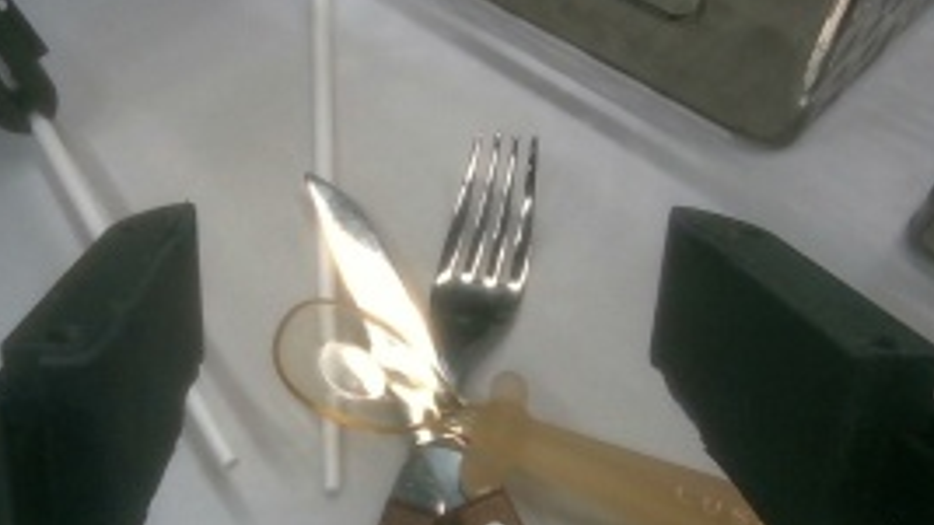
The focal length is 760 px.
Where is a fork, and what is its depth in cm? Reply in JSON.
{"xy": [487, 246], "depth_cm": 21.5}
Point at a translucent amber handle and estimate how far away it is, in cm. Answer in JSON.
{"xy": [676, 509], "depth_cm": 15.3}
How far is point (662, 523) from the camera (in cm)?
15.3
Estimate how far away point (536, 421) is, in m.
0.169
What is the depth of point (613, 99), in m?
0.247
